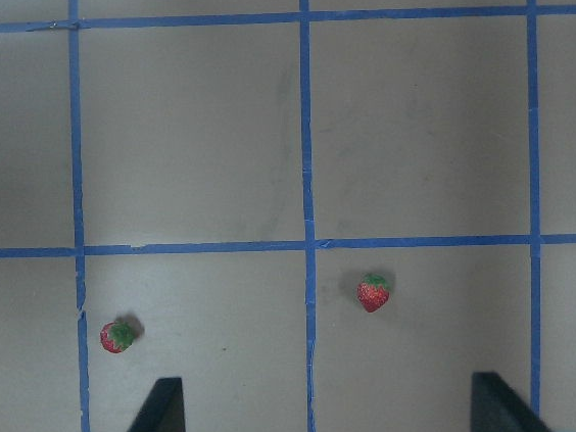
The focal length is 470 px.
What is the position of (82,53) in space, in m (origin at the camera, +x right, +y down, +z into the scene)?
(-0.215, -0.170, 0.494)

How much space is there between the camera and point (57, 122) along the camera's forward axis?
49.7 centimetres

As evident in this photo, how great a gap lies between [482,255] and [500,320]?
0.235 ft

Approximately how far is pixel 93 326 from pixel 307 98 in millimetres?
332

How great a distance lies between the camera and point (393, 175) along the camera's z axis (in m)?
0.497

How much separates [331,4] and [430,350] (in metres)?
0.378

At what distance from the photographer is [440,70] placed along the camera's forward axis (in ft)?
1.612

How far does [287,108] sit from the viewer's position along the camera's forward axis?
495 millimetres

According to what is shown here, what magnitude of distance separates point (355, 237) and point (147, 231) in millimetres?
220

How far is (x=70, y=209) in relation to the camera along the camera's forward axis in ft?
1.643

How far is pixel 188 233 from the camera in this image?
1.644 ft

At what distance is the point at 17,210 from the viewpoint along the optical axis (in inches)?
19.72

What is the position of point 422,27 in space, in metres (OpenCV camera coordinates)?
(0.139, -0.195, 0.490)

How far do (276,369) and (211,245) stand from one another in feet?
0.488

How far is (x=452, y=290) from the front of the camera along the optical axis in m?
0.502

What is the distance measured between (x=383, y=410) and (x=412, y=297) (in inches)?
4.92

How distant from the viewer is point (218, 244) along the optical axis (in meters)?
0.501

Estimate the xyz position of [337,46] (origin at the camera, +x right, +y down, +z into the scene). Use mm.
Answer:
(51, -176, 492)
